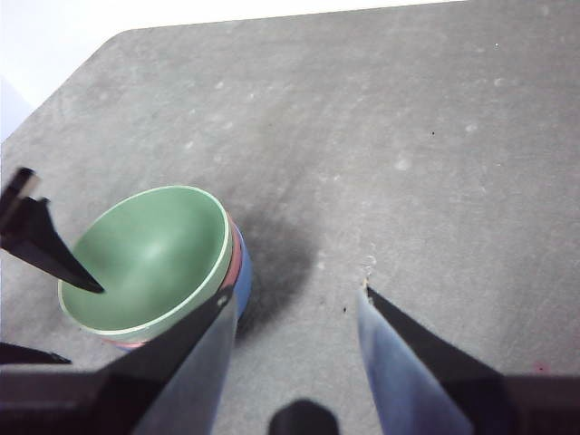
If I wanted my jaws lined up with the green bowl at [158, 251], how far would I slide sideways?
left by 5.6 in

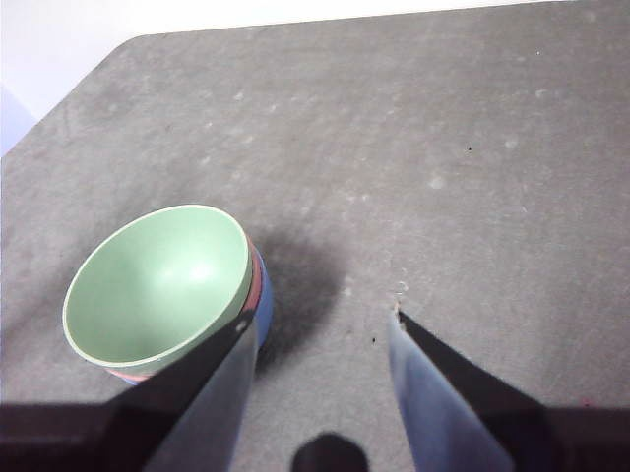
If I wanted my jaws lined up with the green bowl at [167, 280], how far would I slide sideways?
left by 5.9 in

